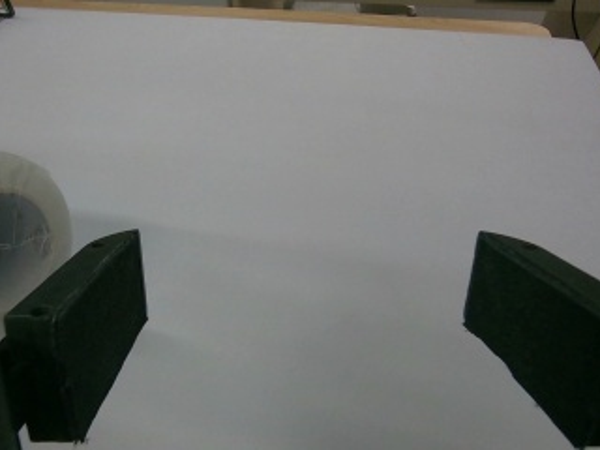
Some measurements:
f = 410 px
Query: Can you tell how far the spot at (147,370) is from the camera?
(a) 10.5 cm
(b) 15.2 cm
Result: b
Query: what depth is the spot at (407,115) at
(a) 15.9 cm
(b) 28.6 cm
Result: b
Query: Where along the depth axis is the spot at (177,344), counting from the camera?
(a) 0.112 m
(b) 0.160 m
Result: b
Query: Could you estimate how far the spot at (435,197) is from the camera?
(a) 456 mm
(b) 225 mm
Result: b
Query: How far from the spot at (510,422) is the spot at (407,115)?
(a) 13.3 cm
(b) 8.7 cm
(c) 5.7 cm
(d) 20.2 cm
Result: d
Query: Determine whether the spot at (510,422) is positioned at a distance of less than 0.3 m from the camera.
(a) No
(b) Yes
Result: b
